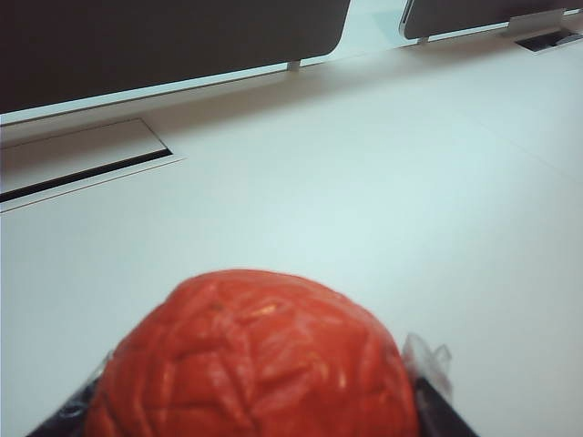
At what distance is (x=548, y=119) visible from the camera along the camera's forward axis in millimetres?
811

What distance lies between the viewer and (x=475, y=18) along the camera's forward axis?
3.352 ft

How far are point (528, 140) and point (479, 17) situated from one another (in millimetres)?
472

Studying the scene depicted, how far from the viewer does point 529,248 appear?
1.706ft

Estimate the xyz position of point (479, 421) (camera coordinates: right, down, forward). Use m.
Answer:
(0.151, 0.169, 0.347)

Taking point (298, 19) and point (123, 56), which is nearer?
point (123, 56)

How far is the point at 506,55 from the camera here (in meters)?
1.048

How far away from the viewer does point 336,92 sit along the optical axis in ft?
2.407

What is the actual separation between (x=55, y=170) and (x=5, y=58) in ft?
0.424

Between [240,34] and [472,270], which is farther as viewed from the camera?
[240,34]

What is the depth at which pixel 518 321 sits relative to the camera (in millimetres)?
433

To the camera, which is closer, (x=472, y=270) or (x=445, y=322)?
(x=445, y=322)

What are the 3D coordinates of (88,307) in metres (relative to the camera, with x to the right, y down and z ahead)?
(-0.181, 0.075, 0.358)

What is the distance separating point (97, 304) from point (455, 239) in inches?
15.62

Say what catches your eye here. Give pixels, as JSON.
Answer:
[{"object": "orange", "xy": [256, 356]}]

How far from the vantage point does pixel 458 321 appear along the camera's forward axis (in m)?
0.419

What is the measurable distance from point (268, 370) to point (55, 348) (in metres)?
0.321

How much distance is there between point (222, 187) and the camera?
500 millimetres
